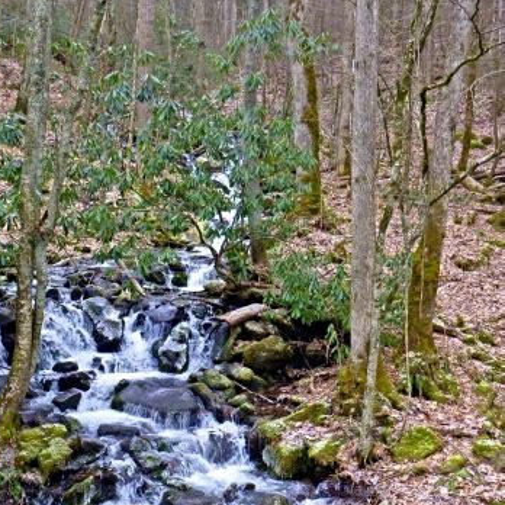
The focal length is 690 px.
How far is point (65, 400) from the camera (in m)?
8.766
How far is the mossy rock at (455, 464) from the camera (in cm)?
701.6
